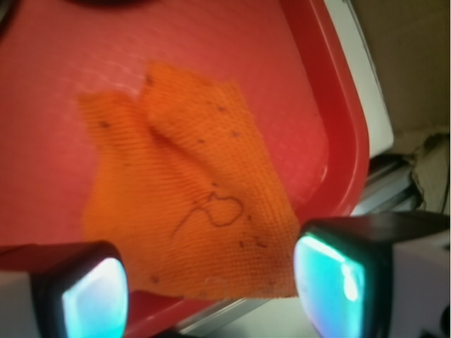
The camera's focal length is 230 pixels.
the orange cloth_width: 78 mm.
